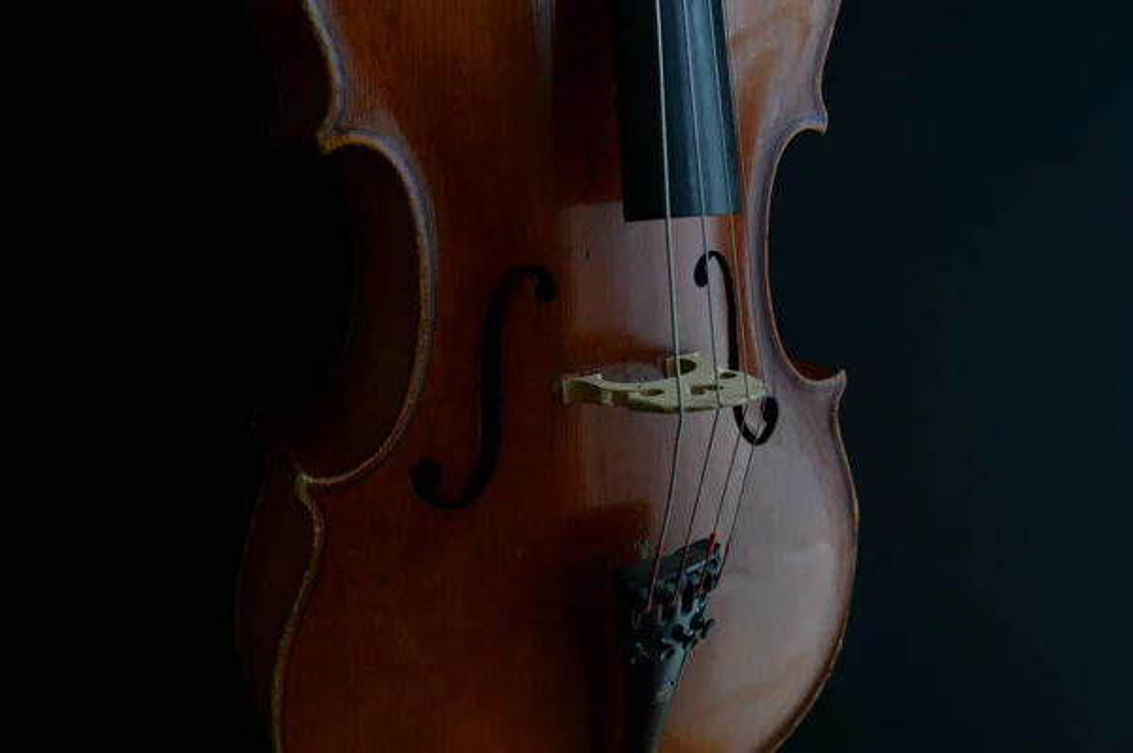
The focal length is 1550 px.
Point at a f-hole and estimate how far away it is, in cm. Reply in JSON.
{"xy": [488, 395], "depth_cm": 78.2}
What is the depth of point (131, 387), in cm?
96.8
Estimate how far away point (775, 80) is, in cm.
87.0
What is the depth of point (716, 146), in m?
0.799
